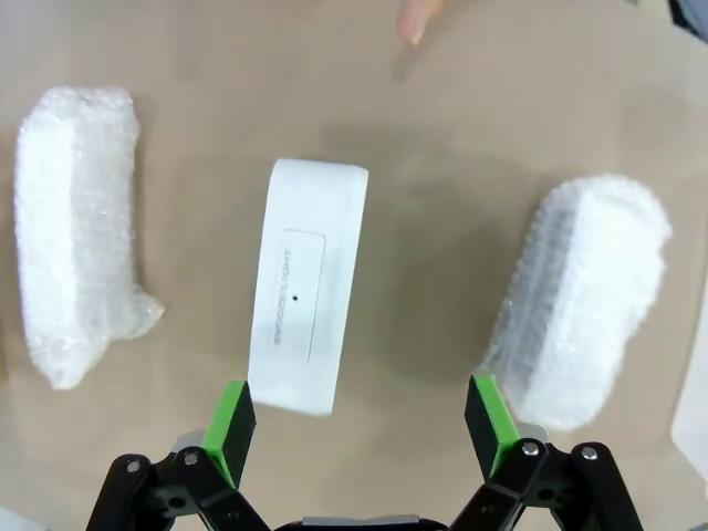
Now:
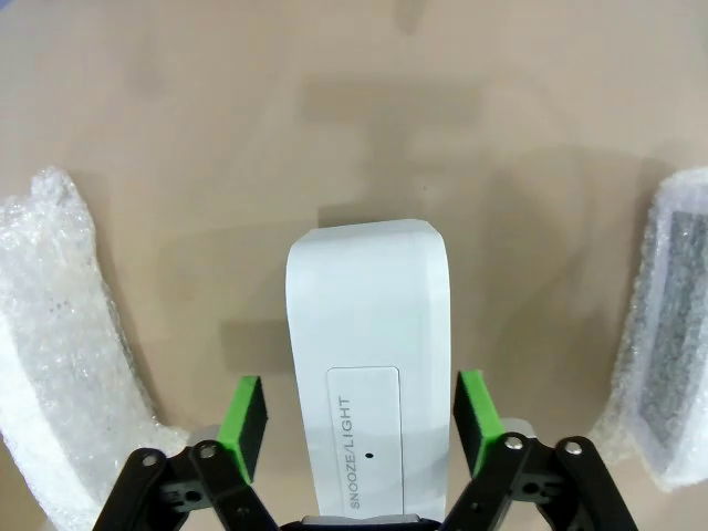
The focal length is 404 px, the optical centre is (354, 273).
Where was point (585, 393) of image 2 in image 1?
[472, 346]
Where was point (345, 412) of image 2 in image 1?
[287, 261]
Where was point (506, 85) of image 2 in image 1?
[446, 104]
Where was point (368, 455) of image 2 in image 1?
[294, 297]
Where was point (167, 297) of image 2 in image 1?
[177, 196]
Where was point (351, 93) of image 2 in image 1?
[340, 87]
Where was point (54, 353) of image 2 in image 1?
[91, 203]
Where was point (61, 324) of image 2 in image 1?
[101, 186]
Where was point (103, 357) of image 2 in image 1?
[119, 224]
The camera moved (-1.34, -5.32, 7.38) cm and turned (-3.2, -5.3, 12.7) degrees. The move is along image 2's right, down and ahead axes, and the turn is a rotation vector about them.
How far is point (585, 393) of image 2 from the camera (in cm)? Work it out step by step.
In image 1: (472, 346)
Lens distortion: too large to triangulate
Estimated depth ≈ 19.4 cm
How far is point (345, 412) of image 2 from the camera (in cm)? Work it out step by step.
In image 1: (287, 261)
Lens distortion: small
With the camera's turn undone = (287, 261) rotated by (3.2, 5.3, -12.7) degrees = (321, 250)
Parallax in y = 250 - 412 = -162 px
Pixels from centre = 250 - 273 = -23 px
Depth = (focal length * move down - pixels from centre * move ahead) / parallax = (404 * (-5.32) - (-23) * 7.38) / (-162) = (-2149.28 - (-169.74)) / (-162) = -1979.54 / (-162) = 12.2 cm
